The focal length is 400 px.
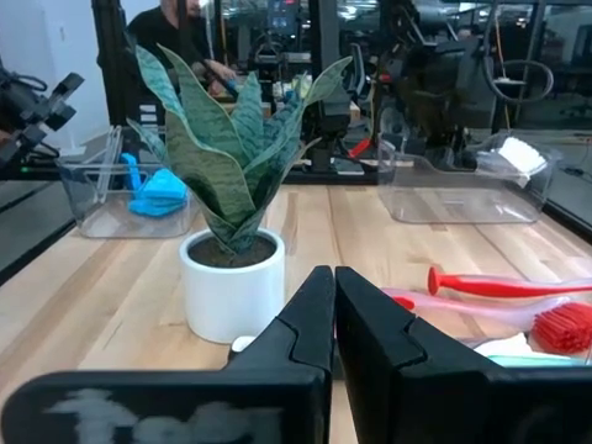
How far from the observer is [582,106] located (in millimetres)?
4330

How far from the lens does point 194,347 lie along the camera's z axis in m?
0.353

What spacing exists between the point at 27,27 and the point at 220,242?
4.087 meters

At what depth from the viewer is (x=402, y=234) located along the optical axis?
0.565 metres

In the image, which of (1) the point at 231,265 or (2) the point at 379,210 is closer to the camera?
(1) the point at 231,265

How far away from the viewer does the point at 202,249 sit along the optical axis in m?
0.370

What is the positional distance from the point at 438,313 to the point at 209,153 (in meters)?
0.276

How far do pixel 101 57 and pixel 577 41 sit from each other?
5.091 m

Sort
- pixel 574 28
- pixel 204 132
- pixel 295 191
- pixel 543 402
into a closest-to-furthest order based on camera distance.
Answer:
pixel 543 402, pixel 204 132, pixel 295 191, pixel 574 28

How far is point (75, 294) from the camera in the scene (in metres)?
0.425

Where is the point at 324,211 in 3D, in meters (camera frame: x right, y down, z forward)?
(0.047, -0.017, 0.646)

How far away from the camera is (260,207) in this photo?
32.8cm

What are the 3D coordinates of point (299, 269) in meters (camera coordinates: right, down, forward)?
(0.004, 0.056, 0.478)

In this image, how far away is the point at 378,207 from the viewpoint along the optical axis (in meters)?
0.658

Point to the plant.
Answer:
(226,148)

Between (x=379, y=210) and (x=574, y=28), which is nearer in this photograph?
(x=379, y=210)

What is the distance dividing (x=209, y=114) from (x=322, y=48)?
477 mm

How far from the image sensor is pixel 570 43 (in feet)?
13.750
